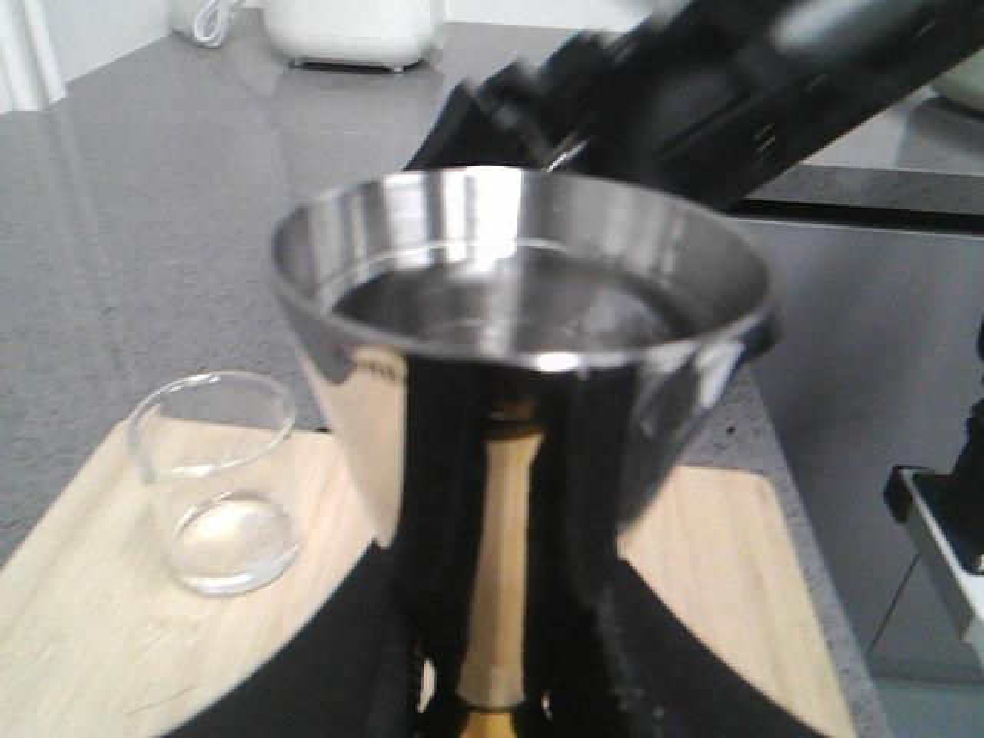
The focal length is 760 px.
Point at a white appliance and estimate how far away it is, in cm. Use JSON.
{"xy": [391, 34], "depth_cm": 89.1}
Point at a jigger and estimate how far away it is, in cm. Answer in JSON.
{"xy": [520, 337], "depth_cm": 10.2}
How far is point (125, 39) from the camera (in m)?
0.93
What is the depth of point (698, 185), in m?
0.22
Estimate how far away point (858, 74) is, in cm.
21.1
